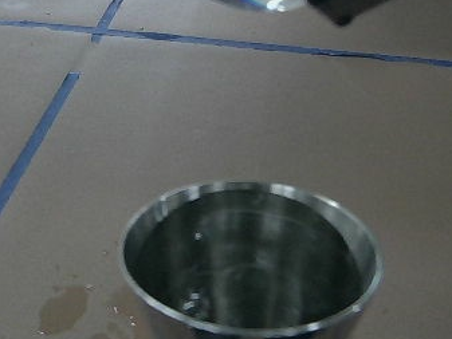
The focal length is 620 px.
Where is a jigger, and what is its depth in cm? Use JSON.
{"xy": [255, 276], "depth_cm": 13.3}
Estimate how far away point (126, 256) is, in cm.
11.6
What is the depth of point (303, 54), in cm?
54.5
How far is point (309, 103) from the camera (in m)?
0.487
